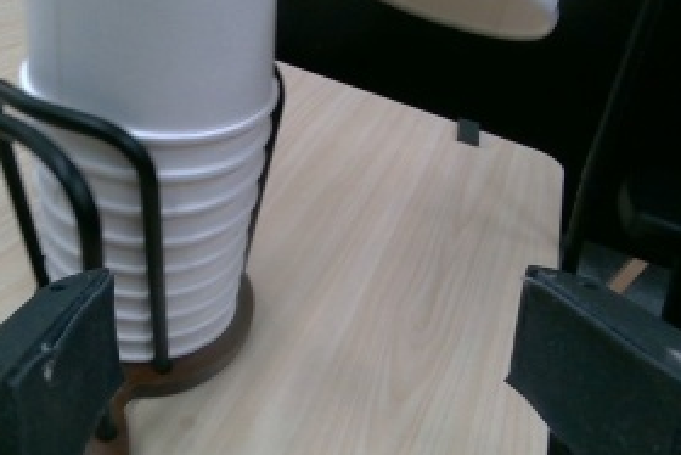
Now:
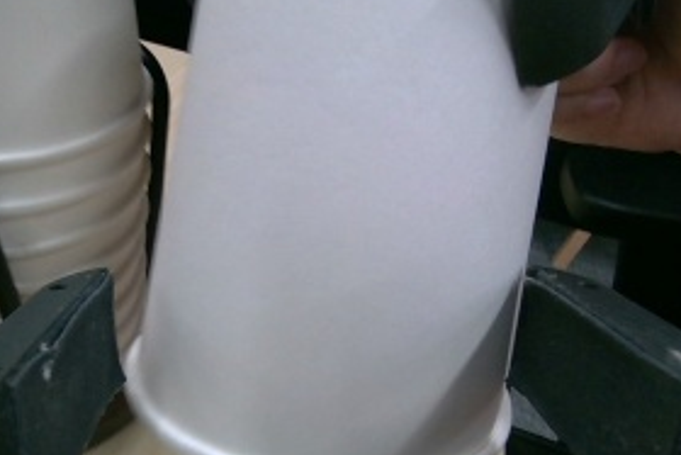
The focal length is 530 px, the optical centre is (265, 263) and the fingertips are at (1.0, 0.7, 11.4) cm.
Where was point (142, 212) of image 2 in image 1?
[253, 193]
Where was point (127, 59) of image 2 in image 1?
[267, 63]
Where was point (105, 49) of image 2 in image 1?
[256, 49]
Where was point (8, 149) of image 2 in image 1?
[178, 130]
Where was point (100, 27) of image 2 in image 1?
[256, 27]
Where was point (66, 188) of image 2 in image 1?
[212, 164]
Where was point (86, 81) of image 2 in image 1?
[240, 76]
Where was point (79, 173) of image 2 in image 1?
[222, 154]
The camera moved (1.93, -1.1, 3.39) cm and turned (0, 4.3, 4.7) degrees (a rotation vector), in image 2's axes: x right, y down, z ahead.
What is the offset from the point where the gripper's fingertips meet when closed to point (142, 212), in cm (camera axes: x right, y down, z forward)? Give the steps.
In image 1: (253, 193)
Lens distortion: small
Without the rotation = (253, 193) rotated by (0, -4.3, -4.7) degrees = (207, 196)
Parallax in x = 207 - 142 = 65 px
Pixels from centre = 207 - 265 = -58 px
Depth = (focal length · move right - pixels from centre · move ahead) / parallax = (530 · 1.93 - (-58) · 3.39) / 65 = (1022.9 - (-196.62)) / 65 = 1219.52 / 65 = 18.8 cm
Right of the camera = (x - centre x) · depth / focal length = (142 - 265) · 18.8 / 530 = -4.4 cm
Down from the camera = (y - centre y) · depth / focal length = (212 - 263) · 18.8 / 530 = -1.8 cm
From the fingertips = (right, down, depth) - fingertips = (-4.4, -1.8, 18.8) - (1.0, 0.7, 11.4) = (-5.4, -2.5, 7.4) cm
Is that point where the fingertips would close? no
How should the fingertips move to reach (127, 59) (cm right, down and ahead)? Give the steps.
In image 1: (267, 63)
Lens distortion: small
Without the rotation = (267, 63) rotated by (0, -4.3, -4.7) degrees = (211, 64)
Parallax in x = 211 - 127 = 84 px
Pixels from centre = 211 - 265 = -54 px
Depth = (focal length · move right - pixels from centre · move ahead) / parallax = (530 · 1.93 - (-54) · 3.39) / 84 = (1022.9 - (-183.06)) / 84 = 1205.96 / 84 = 14.4 cm
Right of the camera = (x - centre x) · depth / focal length = (127 - 265) · 14.4 / 530 = -3.7 cm
Down from the camera = (y - centre y) · depth / focal length = (59 - 263) · 14.4 / 530 = -5.5 cm
From the fingertips = (right, down, depth) - fingertips = (-3.7, -5.5, 14.4) - (1.0, 0.7, 11.4) = (-4.7, -6.2, 3.0) cm
Is that point where the fingertips would close? no
